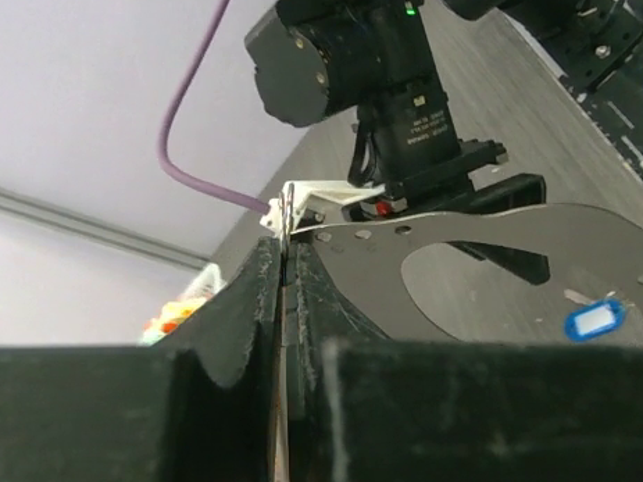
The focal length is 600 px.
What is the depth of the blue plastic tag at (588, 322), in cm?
43.8
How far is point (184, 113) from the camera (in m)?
0.955
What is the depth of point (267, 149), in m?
1.014
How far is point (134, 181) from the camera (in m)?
1.035
